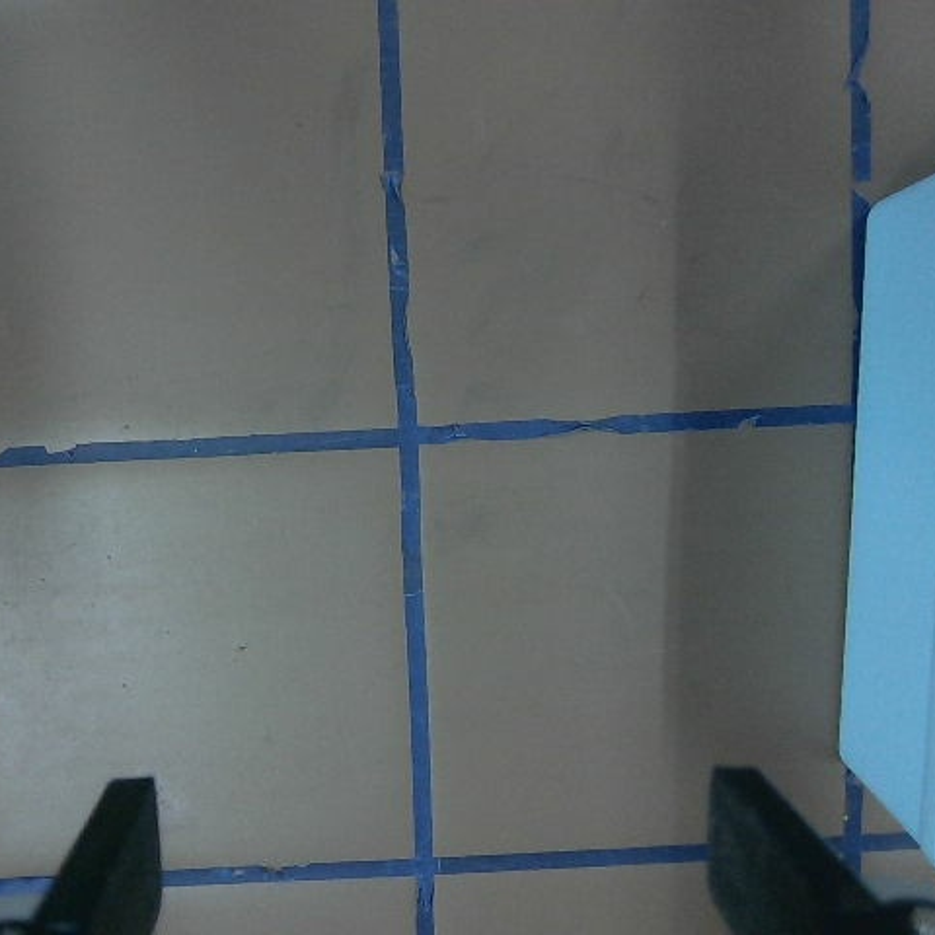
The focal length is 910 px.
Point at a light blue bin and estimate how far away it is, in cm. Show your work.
Position in the image: (912, 618)
Edge pixels: (910, 187), (910, 832)
Apparent size = 832 - 187 = 645 px
Physical size ≈ 29.6 cm
Depth = focal length * physical size / apparent size = 910 * 29.6 / 645 = 41.8 cm
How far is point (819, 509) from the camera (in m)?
0.475
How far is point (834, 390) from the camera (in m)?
0.468
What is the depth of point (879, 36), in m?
0.447
